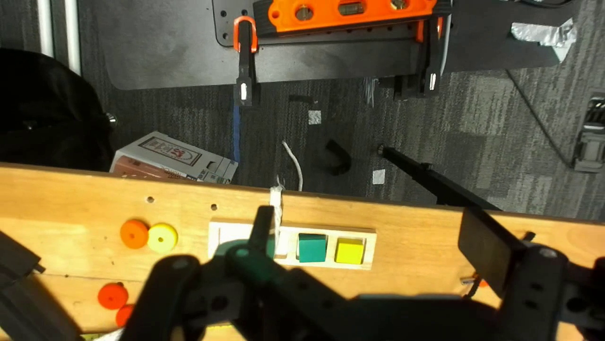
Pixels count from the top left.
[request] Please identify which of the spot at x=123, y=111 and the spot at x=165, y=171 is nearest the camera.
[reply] The spot at x=165, y=171.
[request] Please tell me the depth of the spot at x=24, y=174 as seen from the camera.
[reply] Approximately 43.1 centimeters.
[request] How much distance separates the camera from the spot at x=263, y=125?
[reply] Approximately 133.5 centimeters.
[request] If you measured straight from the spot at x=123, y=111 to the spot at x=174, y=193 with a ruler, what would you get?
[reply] Approximately 104.2 centimeters.
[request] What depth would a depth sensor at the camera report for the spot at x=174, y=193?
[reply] Approximately 43.8 centimeters.
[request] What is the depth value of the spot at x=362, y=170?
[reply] Approximately 140.7 centimeters.
